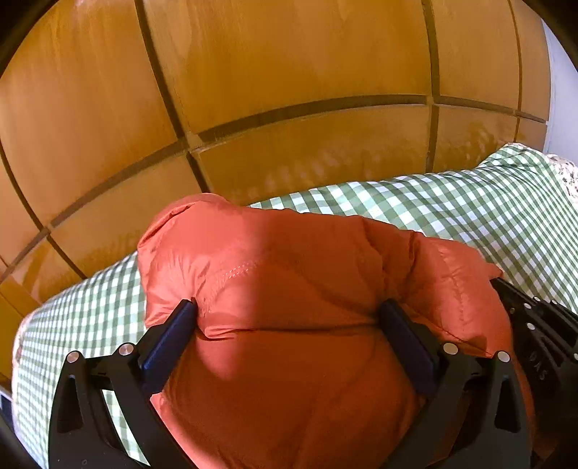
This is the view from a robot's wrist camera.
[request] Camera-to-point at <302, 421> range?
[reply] 2.6 inches, roughly.
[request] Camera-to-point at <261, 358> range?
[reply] 3.3 inches, roughly.
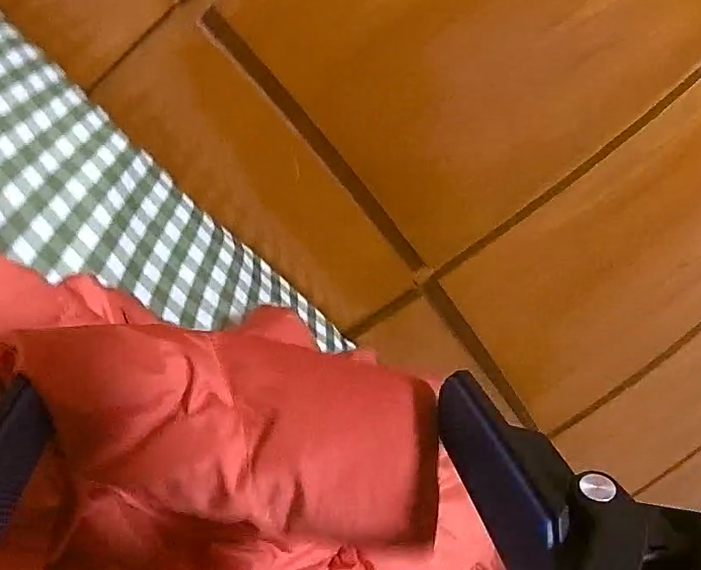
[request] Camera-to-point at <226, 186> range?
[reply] 20.9 inches, roughly.
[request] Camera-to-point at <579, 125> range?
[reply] 21.4 inches, roughly.
